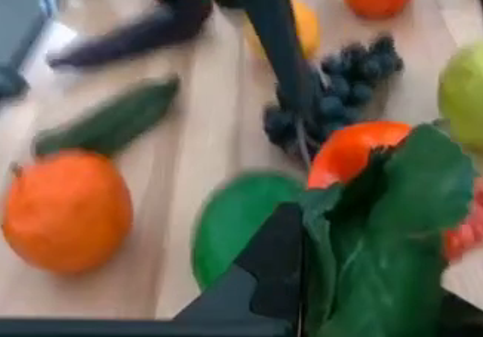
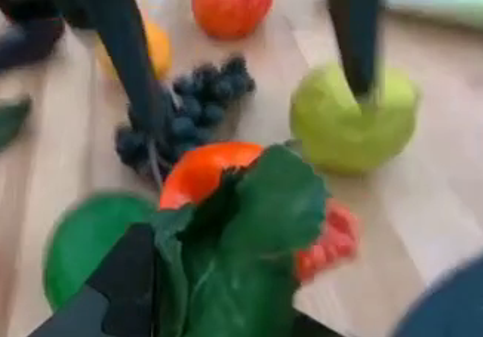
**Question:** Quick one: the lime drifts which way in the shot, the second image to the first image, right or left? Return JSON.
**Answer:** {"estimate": "right"}

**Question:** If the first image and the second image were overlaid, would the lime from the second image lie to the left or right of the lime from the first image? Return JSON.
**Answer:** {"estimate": "left"}

